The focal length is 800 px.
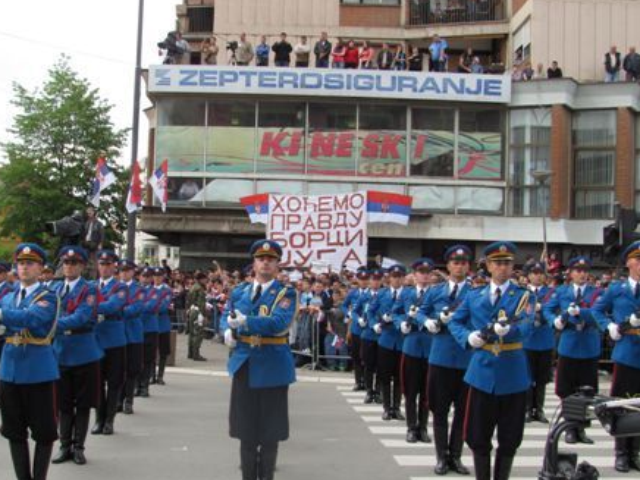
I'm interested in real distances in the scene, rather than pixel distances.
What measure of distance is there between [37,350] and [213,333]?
1788cm

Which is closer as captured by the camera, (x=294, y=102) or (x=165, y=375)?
(x=165, y=375)

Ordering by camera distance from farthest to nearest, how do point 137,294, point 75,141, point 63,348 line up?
point 75,141, point 137,294, point 63,348

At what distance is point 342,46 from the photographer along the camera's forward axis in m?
28.8

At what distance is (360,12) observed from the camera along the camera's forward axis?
32.5m

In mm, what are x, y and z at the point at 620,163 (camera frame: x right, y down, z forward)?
(10173, -2573, 28263)

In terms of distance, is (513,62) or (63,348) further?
(513,62)

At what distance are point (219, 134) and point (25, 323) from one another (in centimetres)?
2228

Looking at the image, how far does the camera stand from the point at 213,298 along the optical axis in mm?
22296

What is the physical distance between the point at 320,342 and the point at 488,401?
1164cm

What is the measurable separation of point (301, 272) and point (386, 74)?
1144cm

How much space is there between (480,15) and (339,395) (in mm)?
22759

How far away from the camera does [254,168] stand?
28.3m

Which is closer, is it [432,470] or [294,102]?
[432,470]

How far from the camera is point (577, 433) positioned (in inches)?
380

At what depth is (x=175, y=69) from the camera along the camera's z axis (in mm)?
28120

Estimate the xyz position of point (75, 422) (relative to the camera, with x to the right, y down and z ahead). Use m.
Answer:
(-2.58, 1.92, 8.28)

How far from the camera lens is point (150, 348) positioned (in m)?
13.0

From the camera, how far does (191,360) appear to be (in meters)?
19.0

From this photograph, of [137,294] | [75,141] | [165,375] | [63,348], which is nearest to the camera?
[63,348]

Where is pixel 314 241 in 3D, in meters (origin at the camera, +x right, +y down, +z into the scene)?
(-0.12, 0.04, 17.97)

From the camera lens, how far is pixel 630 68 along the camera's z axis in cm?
2814

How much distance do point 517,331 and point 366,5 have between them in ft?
90.5
